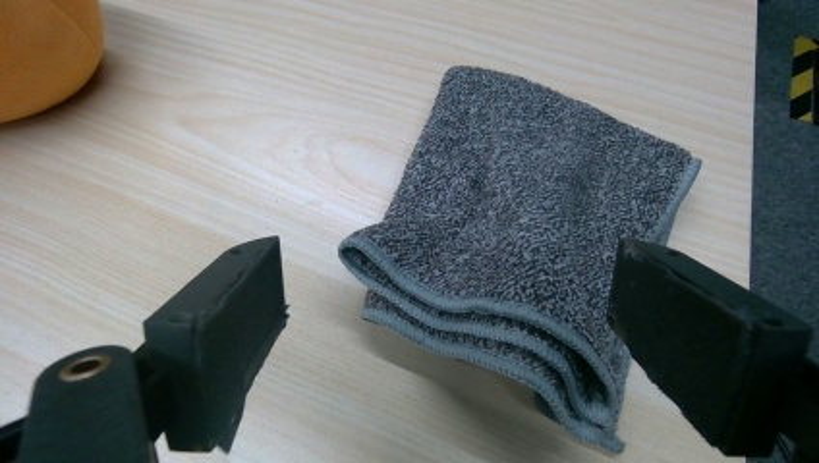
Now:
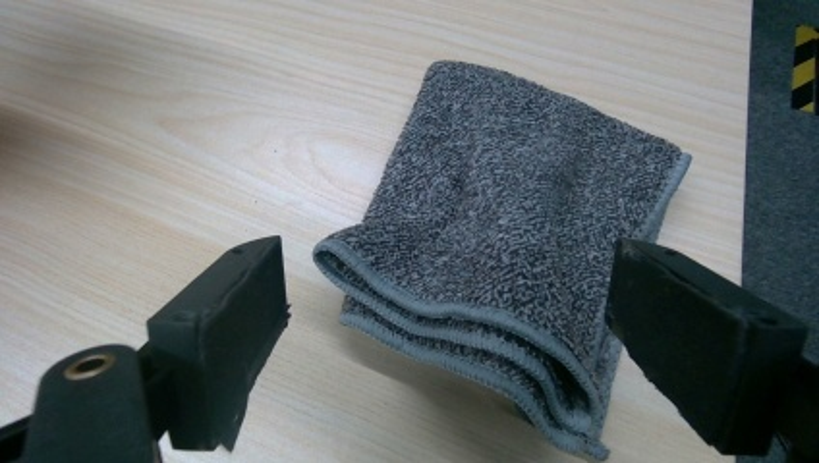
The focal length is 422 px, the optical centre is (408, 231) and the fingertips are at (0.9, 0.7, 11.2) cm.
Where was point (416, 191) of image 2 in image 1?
[435, 192]
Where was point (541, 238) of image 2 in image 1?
[561, 236]
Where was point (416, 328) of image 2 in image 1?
[438, 323]
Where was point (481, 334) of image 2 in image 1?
[505, 328]
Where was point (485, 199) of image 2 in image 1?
[504, 199]
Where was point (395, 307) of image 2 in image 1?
[417, 303]
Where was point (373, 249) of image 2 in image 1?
[397, 246]
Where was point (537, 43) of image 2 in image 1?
[550, 50]
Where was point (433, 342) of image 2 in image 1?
[455, 336]
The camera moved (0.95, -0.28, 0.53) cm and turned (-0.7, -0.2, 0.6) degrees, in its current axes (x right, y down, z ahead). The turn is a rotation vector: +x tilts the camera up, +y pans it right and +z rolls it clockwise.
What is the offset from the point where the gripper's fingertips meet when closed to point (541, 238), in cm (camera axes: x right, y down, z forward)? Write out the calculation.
Match in image 1: (561, 236)
Lens distortion: small
Without the rotation = (561, 236) rotated by (0.7, 0.2, -0.6) degrees = (563, 229)
Disparity in x = 563 - 541 = 22 px
Pixels from centre = 563 - 408 = 155 px
Depth = (focal length * move right - pixels from centre * move ahead) / disparity = (422 * 0.95 - 155 * 0.53) / 22 = (400.9 - 82.15) / 22 = 318.75 / 22 = 14.5 cm
Right of the camera = (x - centre x) * depth / focal length = (541 - 408) * 14.5 / 422 = 4.6 cm
Down from the camera = (y - centre y) * depth / focal length = (238 - 231) * 14.5 / 422 = 0.2 cm
Offset = (right, down, depth) - fingertips = (4.6, 0.2, 14.5) - (0.9, 0.7, 11.2) = (3.7, -0.5, 3.3) cm
Would closing now pinch that exact spot? no
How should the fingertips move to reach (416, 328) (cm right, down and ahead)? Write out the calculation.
Match in image 1: (438, 323)
Lens distortion: small
Without the rotation = (438, 323) rotated by (0.7, 0.2, -0.6) degrees = (440, 317)
Disparity in x = 440 - 416 = 24 px
Pixels from centre = 440 - 408 = 32 px
Depth = (focal length * move right - pixels from centre * move ahead) / disparity = (422 * 0.95 - 32 * 0.53) / 24 = (400.9 - 16.96) / 24 = 383.94 / 24 = 16.0 cm
Right of the camera = (x - centre x) * depth / focal length = (416 - 408) * 16.0 / 422 = 0.3 cm
Down from the camera = (y - centre y) * depth / focal length = (328 - 231) * 16.0 / 422 = 3.7 cm
Offset = (right, down, depth) - fingertips = (0.3, 3.7, 16.0) - (0.9, 0.7, 11.2) = (-0.6, 3.0, 4.8) cm
Would closing now pinch that exact spot? no
